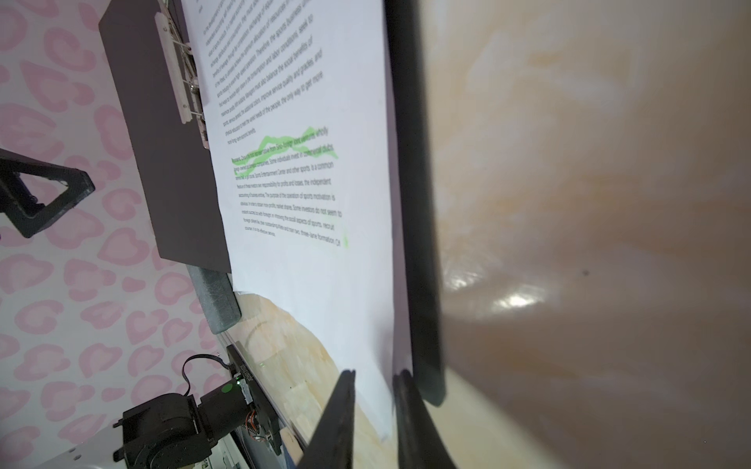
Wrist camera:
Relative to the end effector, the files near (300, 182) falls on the left.
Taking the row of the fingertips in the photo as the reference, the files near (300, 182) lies above it.
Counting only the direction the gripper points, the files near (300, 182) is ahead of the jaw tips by 6 cm.
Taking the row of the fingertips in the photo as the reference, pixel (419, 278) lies above it.
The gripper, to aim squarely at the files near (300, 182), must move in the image up.
